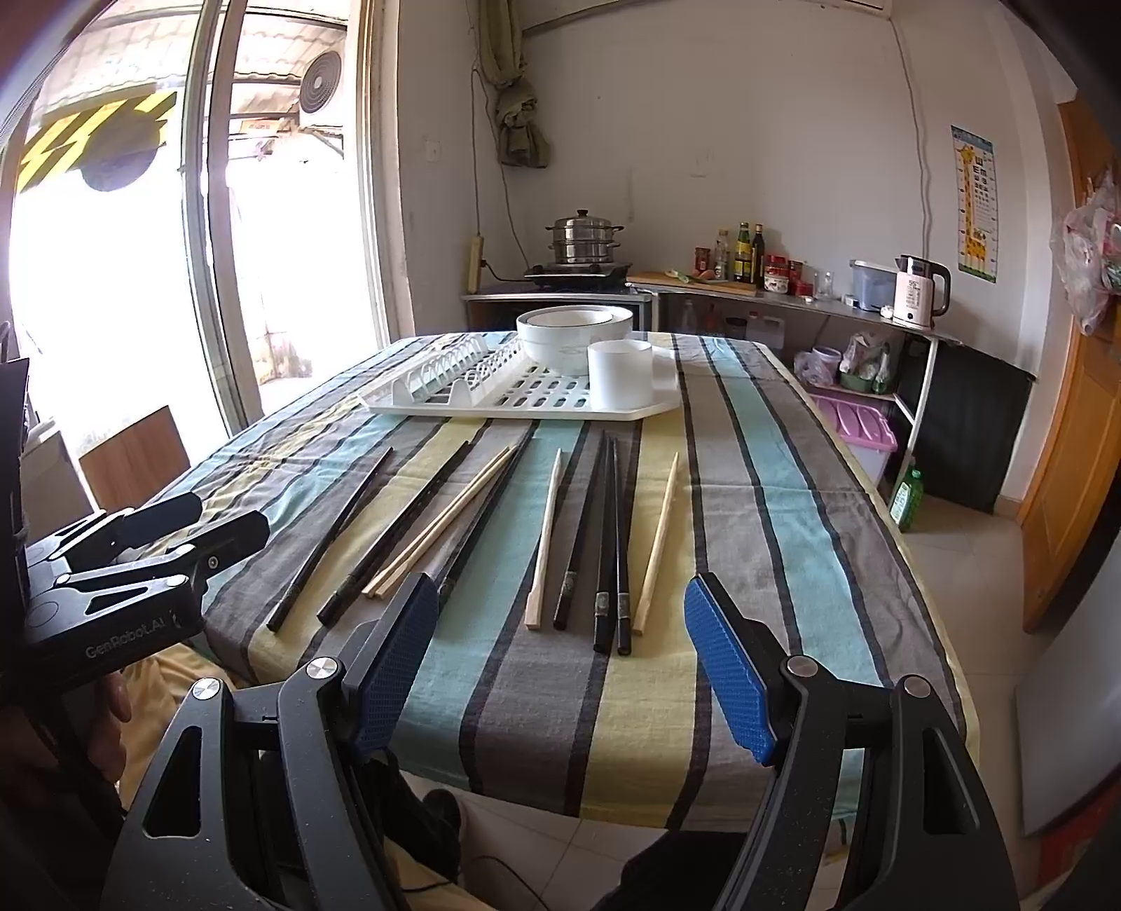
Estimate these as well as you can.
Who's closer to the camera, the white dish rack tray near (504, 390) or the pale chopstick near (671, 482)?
the pale chopstick
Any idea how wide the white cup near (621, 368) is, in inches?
2.5 inches
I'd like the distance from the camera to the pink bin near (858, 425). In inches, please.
49.6 inches
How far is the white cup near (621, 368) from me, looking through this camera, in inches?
16.3 inches
